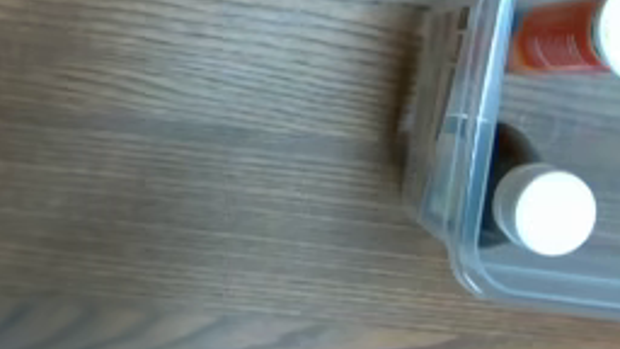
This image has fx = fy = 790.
[INFO] front-most of the spot at pixel (165, 98), the spot at pixel (616, 335): the spot at pixel (165, 98)
[INFO] the spot at pixel (282, 54) depth from viewpoint: 14.6 inches
[INFO] viewer distance to the spot at pixel (112, 182): 14.2 inches
[INFO] depth at the spot at pixel (18, 229): 13.9 inches
[INFO] the spot at pixel (165, 98) / the spot at pixel (616, 335) distance: 10.3 inches
[INFO] estimated 3D distance, the spot at pixel (131, 105) to the spot at pixel (18, 229): 3.1 inches
[INFO] the spot at pixel (131, 105) distance from lens: 14.1 inches
[INFO] range the spot at pixel (282, 54) to the spot at pixel (112, 182): 3.9 inches
